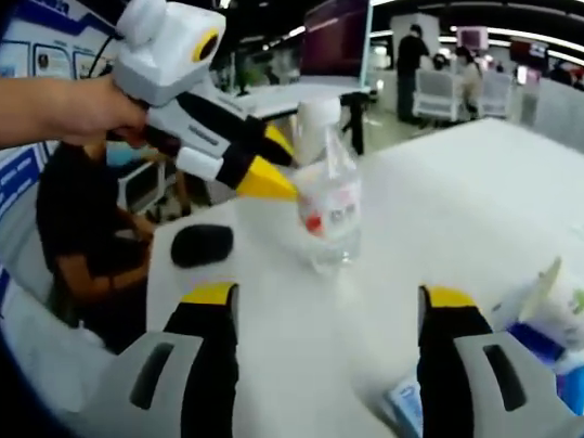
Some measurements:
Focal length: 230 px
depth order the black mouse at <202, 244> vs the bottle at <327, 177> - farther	black mouse
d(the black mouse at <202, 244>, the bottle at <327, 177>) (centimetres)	20.2
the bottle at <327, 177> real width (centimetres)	5.0
